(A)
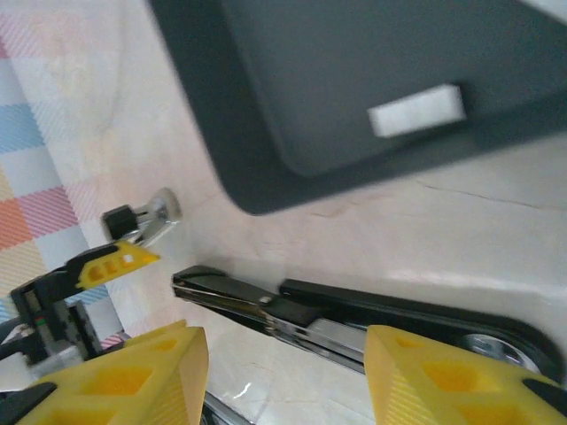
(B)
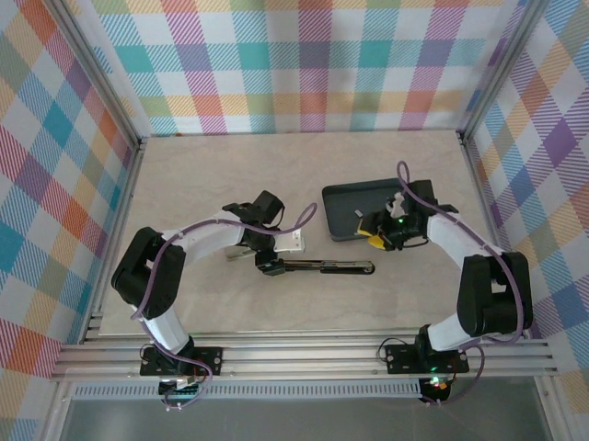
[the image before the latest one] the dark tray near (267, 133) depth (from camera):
19.3 cm
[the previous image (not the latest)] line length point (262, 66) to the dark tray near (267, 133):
3.4 cm
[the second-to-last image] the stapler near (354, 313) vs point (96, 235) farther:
point (96, 235)
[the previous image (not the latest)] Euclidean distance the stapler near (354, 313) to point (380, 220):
5.5 cm
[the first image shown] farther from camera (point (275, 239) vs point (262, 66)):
point (275, 239)
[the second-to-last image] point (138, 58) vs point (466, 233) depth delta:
14.2 cm
